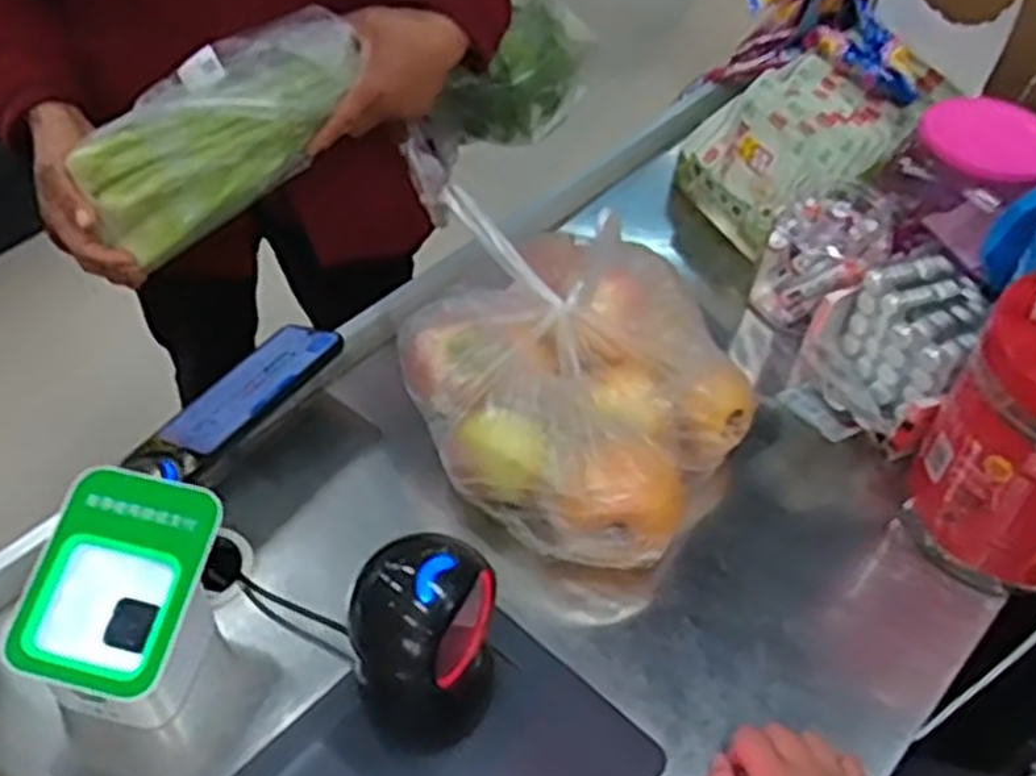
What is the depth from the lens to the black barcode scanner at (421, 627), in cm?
62.8
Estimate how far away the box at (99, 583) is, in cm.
66.5
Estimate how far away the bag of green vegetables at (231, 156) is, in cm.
90.1
